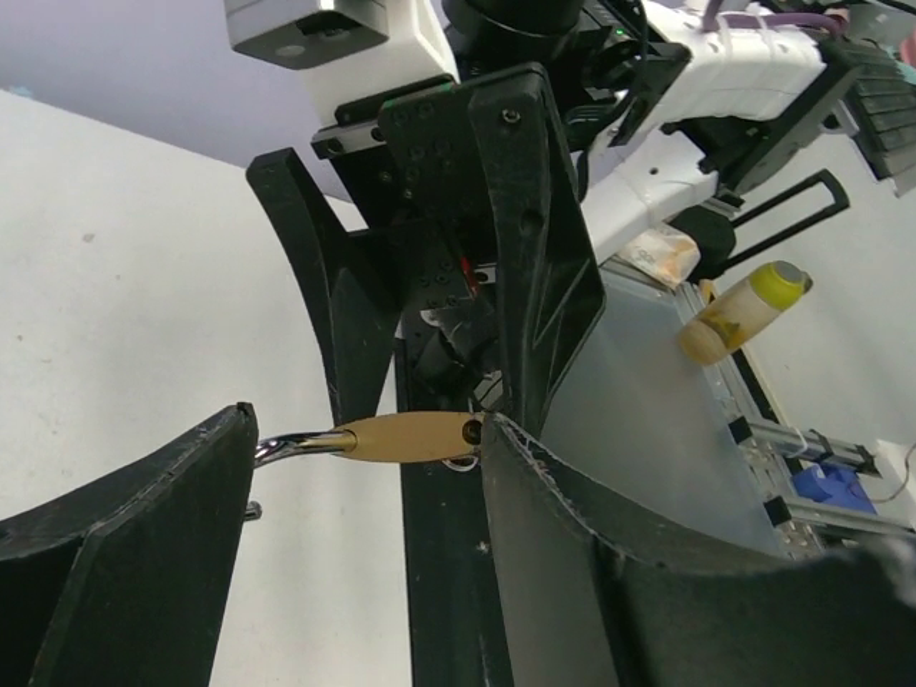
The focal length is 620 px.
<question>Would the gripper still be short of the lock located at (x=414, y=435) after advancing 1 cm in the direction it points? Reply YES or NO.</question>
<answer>YES.</answer>
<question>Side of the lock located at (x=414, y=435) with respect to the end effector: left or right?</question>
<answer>The lock located at (x=414, y=435) is positioned to the gripper's right.</answer>
